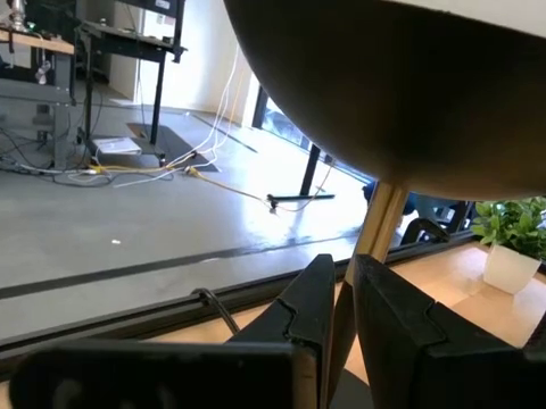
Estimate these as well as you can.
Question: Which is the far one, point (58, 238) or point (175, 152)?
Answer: Point (175, 152).

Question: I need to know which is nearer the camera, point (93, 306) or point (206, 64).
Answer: Point (93, 306).

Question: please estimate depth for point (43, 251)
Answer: 188 cm.

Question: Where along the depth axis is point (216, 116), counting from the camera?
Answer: 518 cm.

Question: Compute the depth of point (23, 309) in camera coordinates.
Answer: 150 cm.

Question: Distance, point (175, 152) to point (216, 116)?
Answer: 176 cm.

